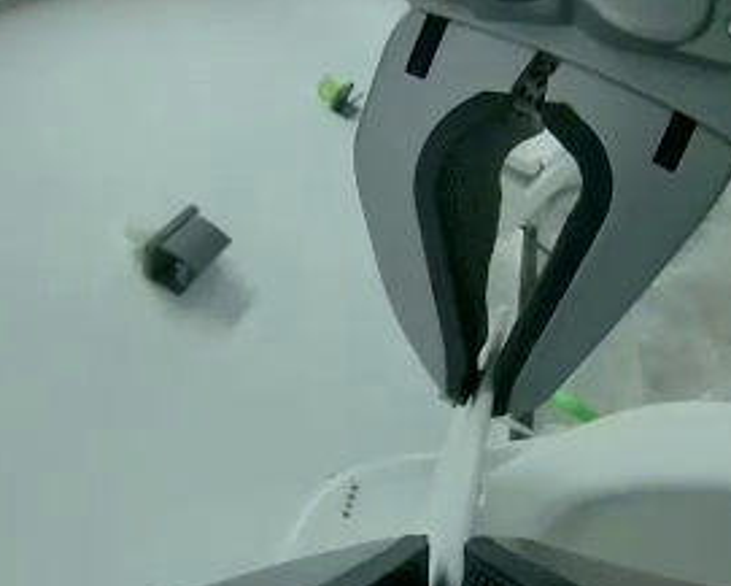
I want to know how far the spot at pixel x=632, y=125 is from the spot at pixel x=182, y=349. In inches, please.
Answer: ~36.0 inches.
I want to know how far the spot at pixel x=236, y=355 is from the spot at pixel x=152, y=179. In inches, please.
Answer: ~22.9 inches.
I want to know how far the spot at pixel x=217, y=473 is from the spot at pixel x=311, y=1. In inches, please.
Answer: ~118.7 inches.
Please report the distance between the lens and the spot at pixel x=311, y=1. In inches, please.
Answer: ~102.1 inches.
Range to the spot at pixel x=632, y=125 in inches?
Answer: ~3.2 inches.
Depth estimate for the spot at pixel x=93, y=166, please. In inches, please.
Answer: ~40.9 inches.
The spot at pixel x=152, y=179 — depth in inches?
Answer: ~43.2 inches.
